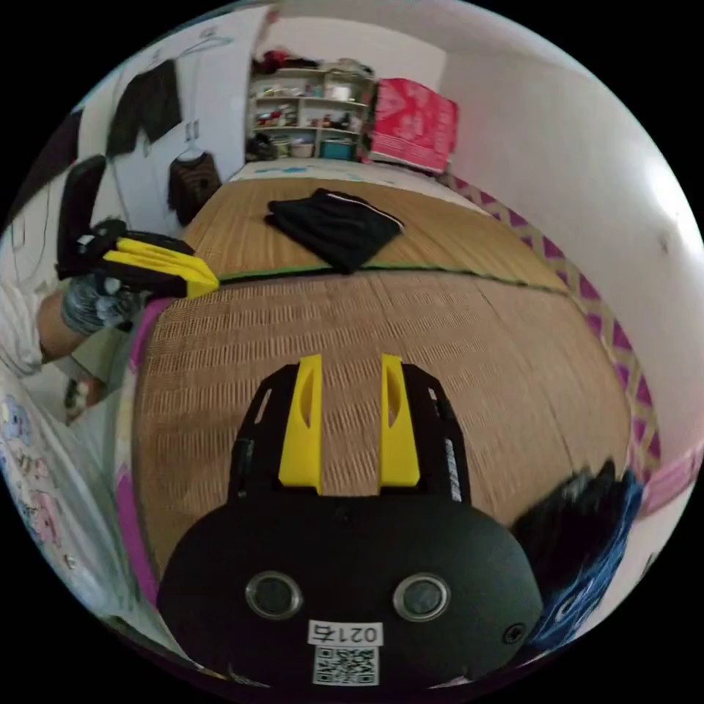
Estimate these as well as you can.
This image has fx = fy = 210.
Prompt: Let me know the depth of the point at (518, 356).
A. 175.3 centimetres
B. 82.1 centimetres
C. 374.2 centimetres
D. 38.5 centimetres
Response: D. 38.5 centimetres

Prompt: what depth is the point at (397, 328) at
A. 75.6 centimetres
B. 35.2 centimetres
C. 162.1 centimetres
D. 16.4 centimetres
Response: B. 35.2 centimetres

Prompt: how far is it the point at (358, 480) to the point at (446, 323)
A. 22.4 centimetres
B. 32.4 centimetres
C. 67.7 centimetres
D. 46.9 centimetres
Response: B. 32.4 centimetres

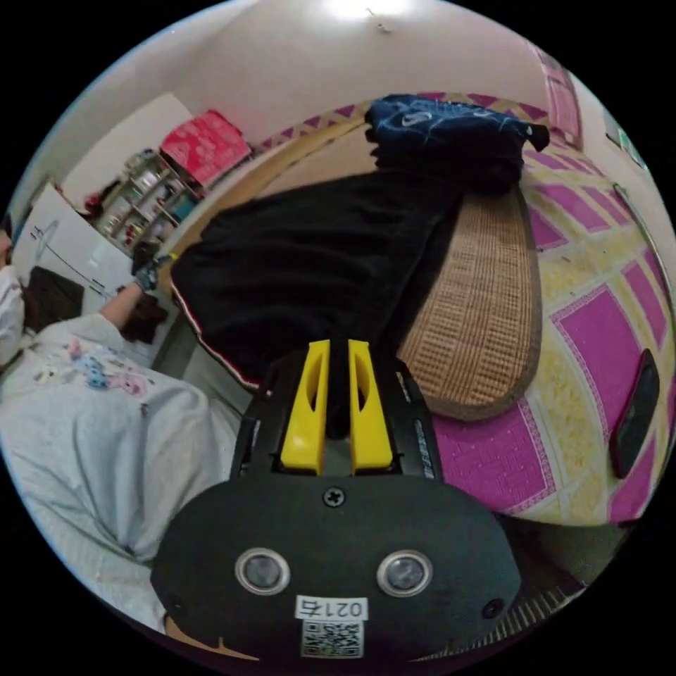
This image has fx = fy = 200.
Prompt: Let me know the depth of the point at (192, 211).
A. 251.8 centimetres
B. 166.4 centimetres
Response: B. 166.4 centimetres

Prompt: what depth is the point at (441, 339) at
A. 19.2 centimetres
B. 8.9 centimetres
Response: A. 19.2 centimetres

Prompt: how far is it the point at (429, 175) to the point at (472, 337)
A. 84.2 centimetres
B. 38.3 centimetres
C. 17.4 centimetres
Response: B. 38.3 centimetres

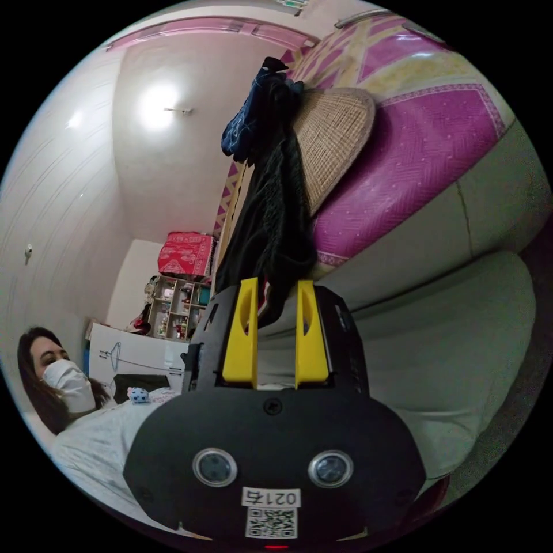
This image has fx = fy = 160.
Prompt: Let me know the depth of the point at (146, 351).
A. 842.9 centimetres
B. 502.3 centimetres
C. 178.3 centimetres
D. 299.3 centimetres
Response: C. 178.3 centimetres

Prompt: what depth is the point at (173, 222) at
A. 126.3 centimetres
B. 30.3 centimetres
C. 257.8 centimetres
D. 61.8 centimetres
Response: C. 257.8 centimetres

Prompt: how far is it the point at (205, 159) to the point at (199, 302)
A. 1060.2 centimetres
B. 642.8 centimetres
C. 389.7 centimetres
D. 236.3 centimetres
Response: D. 236.3 centimetres

